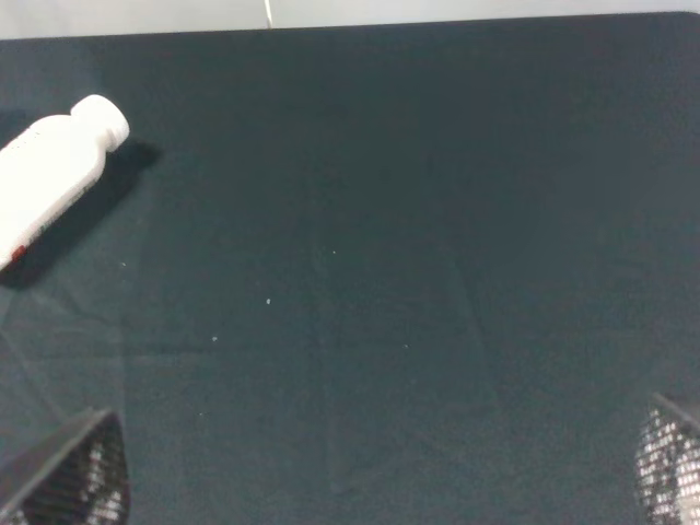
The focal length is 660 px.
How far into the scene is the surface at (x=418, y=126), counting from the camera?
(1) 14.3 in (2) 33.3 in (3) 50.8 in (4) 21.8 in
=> 4
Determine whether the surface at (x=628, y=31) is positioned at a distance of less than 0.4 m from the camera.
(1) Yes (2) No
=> 2
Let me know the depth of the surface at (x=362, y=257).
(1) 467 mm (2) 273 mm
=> 1
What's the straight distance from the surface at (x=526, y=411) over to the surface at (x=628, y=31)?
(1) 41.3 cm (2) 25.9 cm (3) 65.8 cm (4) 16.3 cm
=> 1
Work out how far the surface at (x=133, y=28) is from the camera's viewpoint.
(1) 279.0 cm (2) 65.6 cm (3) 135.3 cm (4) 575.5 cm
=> 2
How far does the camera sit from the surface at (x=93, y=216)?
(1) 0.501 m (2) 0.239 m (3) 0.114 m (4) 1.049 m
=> 1
